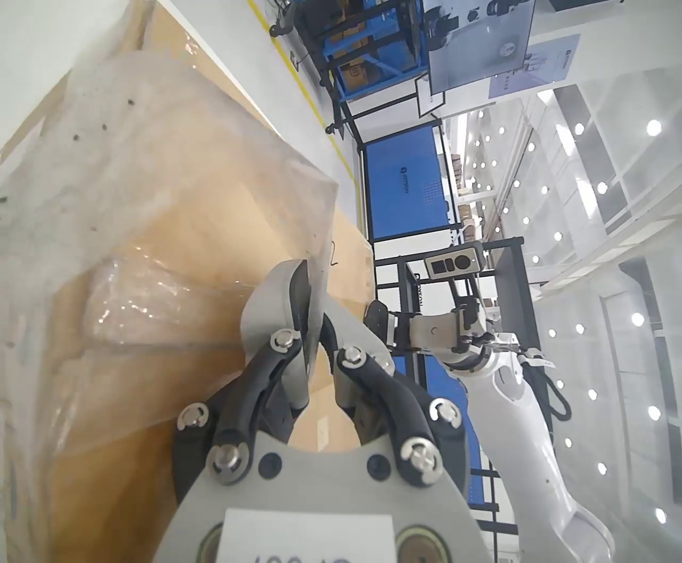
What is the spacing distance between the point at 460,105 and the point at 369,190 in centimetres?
145.2

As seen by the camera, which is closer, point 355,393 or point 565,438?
point 355,393

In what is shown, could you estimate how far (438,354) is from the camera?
0.29 m

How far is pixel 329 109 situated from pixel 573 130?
3573 mm

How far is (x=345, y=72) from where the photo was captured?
2.71 metres

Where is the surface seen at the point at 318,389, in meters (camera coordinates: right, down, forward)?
(-0.005, 0.068, 0.167)

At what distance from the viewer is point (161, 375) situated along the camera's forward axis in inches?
2.93

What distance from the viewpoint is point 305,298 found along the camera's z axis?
0.11 meters

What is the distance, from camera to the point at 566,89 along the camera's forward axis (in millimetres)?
3102

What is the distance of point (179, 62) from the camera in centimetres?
8.7

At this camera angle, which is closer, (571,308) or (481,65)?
(481,65)

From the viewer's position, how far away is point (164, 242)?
79 mm

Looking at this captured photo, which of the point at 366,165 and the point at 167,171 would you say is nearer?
the point at 167,171

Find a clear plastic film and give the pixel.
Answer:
(160, 187)

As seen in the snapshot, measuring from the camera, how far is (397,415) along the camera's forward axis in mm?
67

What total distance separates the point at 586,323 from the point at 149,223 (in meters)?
5.33

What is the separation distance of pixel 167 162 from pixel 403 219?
3341 millimetres

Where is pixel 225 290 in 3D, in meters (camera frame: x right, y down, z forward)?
(-0.040, 0.002, 0.101)
